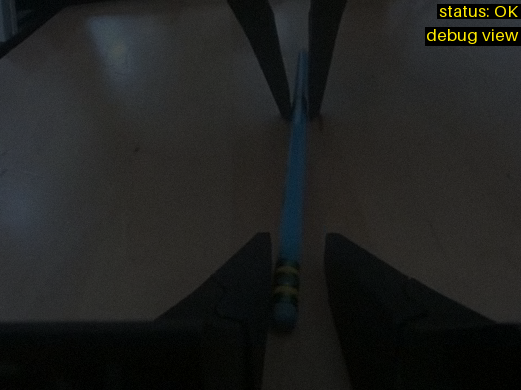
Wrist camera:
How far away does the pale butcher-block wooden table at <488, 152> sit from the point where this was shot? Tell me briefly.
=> Somewhere near 15.0 centimeters.
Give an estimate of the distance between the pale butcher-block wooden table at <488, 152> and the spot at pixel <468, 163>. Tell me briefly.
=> 1.3 centimeters
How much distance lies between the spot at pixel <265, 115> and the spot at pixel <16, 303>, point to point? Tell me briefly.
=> Around 13.6 centimeters.
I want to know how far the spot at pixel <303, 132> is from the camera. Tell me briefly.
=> Maybe 16.8 centimeters.
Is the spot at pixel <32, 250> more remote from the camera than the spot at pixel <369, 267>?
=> Yep
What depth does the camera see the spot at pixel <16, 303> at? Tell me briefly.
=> The spot at pixel <16, 303> sits about 12.1 centimeters away.
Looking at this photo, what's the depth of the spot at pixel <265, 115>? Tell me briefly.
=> 19.0 centimeters or so.
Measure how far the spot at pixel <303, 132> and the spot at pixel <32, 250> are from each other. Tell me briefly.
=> About 12.4 centimeters, straight-line.
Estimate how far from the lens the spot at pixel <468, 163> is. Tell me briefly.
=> Its depth is about 14.6 centimeters.
